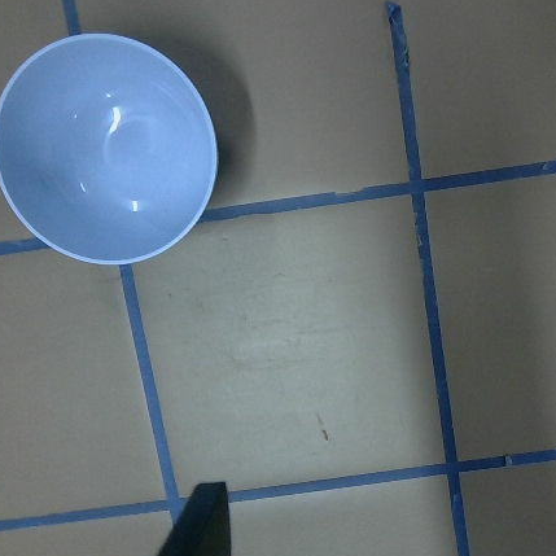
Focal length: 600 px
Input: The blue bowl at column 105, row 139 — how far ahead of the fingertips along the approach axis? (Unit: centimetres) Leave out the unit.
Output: 30.7
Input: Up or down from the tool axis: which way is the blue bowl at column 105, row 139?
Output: up
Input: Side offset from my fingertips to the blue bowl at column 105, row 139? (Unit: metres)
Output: 0.206 to the left
